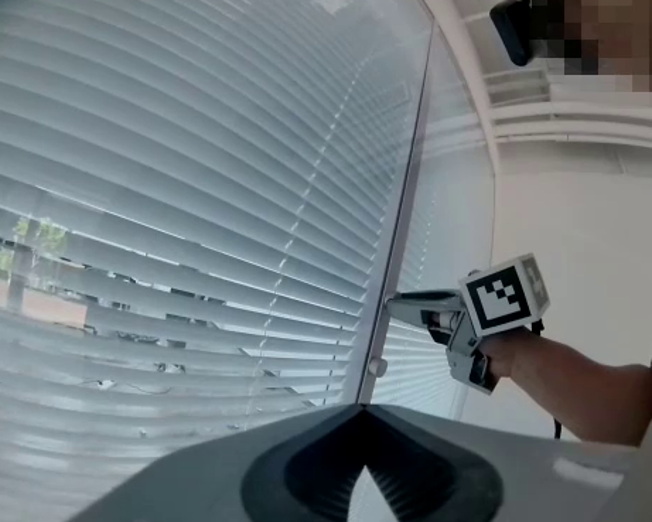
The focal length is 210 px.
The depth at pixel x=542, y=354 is 5.6 in.
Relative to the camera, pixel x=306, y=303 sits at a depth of 10.2 in.
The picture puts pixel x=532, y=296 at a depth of 5.5 in.
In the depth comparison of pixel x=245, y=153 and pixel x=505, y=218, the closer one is pixel x=245, y=153.
